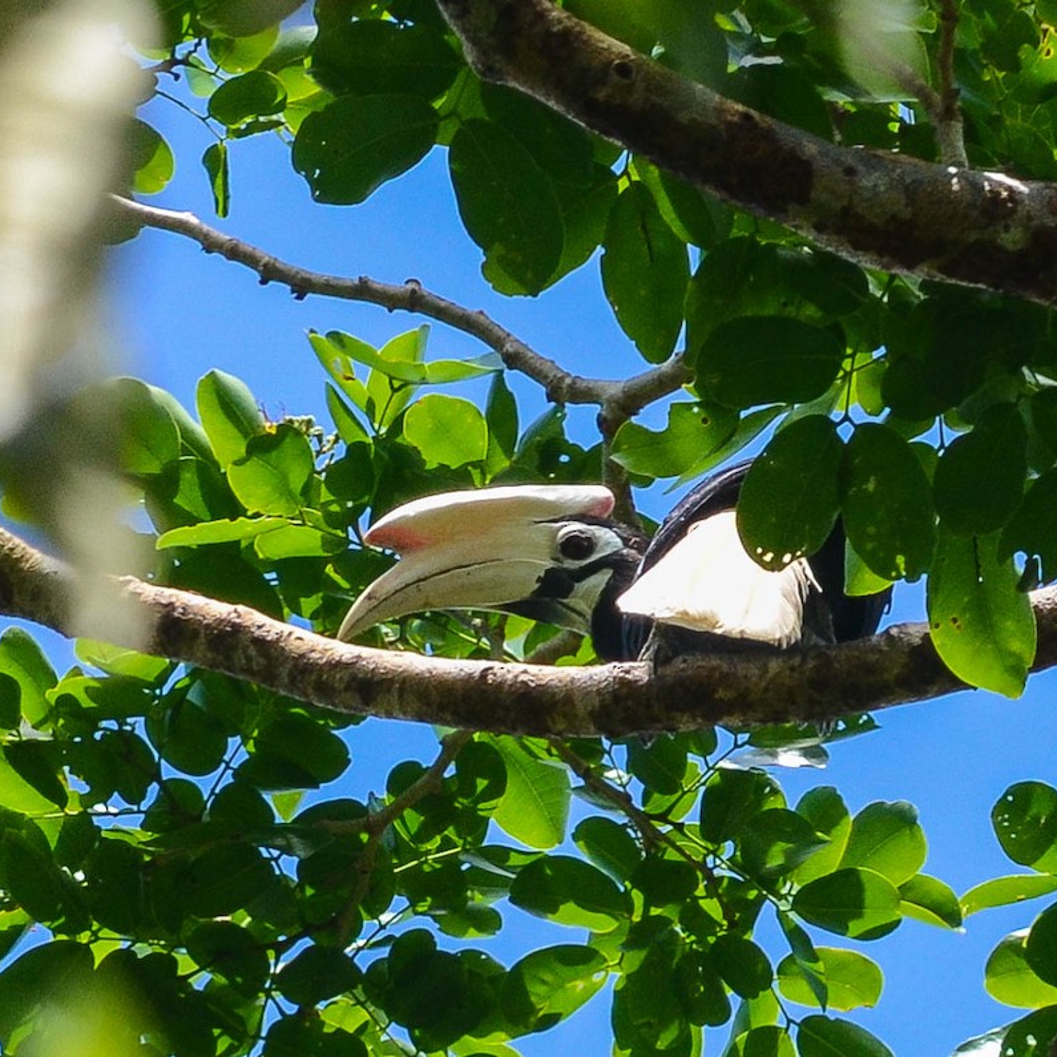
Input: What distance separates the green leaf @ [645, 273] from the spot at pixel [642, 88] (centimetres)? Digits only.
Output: 33.4
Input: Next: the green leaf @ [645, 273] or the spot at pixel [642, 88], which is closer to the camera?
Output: spot at pixel [642, 88]
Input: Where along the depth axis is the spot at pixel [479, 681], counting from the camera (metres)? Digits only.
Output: 1.760
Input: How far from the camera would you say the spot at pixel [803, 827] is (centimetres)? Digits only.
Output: 190.8
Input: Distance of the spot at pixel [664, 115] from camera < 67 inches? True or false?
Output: true
